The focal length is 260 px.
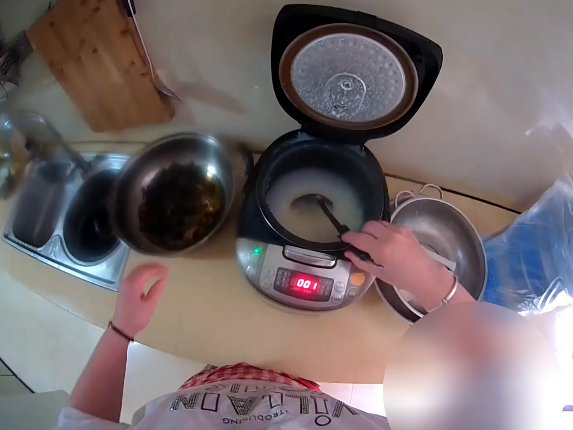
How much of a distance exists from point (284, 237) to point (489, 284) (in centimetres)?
52.3

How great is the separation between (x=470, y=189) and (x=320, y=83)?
0.609 m

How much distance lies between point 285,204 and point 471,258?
0.500 m

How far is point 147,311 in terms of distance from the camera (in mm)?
332

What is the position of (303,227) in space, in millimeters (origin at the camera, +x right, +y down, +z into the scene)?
(36, 27, 543)

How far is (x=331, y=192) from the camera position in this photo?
54.8cm

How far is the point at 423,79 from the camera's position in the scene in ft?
1.106

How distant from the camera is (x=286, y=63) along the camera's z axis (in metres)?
0.389

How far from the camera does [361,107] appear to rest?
0.442 m

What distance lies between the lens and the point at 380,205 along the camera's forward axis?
0.456 metres

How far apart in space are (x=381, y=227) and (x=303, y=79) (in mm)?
286

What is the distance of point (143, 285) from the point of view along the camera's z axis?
1.130 feet

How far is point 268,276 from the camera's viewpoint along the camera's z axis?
37.9 cm

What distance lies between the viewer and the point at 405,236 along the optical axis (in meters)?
0.307

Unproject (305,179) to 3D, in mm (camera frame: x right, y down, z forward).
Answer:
(40, -73, 538)

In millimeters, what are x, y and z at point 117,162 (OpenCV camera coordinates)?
(-505, -164, 651)
